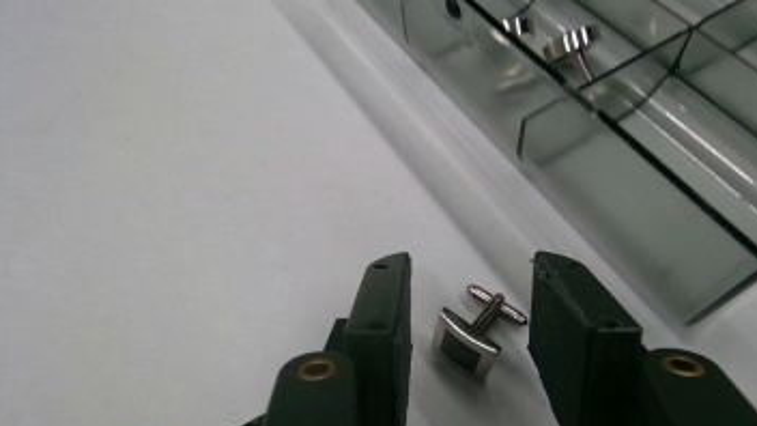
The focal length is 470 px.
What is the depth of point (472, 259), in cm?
13.0
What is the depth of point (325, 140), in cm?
15.1
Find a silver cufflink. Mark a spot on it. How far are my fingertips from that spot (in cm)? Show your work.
Where the fingertips would meet: at (470, 285), depth ≈ 11.2 cm
Silver cufflink: at (463, 345), depth ≈ 11.1 cm
Forward = object depth − fingertip depth = 11.1 − 11.2 = -0.1 cm
Right of the fingertips ≈ -0.2 cm
Down from the fingertips ≈ 1.4 cm
Distance = √(forward² + right² + down²) = √((-0.1)² + (-0.2)² + 1.4²) = 1.4 cm
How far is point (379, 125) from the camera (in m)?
0.153
